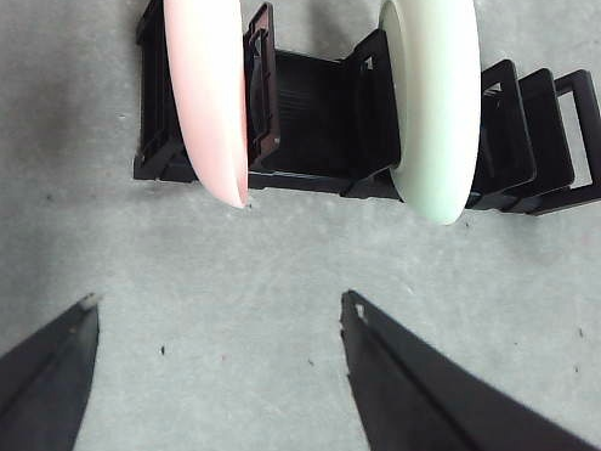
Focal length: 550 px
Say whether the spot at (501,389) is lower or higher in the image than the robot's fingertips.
In the image, the spot at (501,389) appears lower than the robot's fingertips.
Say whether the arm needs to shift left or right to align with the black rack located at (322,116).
Pretty sure it's right.
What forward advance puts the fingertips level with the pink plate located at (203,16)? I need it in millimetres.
Around 145 millimetres to go.
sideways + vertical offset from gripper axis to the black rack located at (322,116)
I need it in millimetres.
Shift 82 millimetres right and 40 millimetres down.
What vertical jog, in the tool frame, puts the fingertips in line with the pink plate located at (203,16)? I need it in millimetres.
Move the gripper 53 millimetres up.
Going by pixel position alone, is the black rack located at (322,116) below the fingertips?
No.
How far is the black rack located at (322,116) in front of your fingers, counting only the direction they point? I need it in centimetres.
33.7 centimetres in the pointing direction.
